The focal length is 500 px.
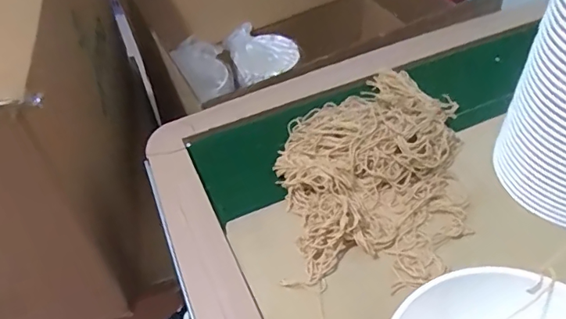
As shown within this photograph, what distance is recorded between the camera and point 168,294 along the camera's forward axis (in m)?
0.809

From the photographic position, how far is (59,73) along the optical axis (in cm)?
64.3

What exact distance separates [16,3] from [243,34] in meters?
0.575

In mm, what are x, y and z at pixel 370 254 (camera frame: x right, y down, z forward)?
(87, 95, 496)

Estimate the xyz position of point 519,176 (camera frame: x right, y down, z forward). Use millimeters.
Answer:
(257, 18, 542)

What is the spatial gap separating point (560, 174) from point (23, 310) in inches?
26.81

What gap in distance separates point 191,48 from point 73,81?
0.514m

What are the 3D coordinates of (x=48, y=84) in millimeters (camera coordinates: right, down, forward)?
(-302, -97, 640)

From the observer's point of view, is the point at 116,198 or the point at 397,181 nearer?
the point at 397,181

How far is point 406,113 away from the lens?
0.568m

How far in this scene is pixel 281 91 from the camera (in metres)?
0.674

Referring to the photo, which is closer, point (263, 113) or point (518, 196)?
point (518, 196)

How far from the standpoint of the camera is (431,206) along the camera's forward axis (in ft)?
1.744

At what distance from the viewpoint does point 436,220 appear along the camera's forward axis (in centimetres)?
52.1

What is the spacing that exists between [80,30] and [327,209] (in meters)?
0.381

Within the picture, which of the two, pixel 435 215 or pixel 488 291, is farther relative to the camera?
pixel 435 215

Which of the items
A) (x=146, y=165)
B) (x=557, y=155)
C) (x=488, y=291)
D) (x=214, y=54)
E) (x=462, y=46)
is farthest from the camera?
(x=214, y=54)

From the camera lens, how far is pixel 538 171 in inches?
20.81

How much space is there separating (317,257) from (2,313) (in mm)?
450

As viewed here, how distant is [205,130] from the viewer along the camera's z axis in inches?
24.91

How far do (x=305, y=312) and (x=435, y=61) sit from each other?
425mm

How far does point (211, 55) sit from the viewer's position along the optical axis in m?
1.195

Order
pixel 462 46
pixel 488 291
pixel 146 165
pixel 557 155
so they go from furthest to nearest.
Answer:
pixel 462 46 → pixel 146 165 → pixel 557 155 → pixel 488 291
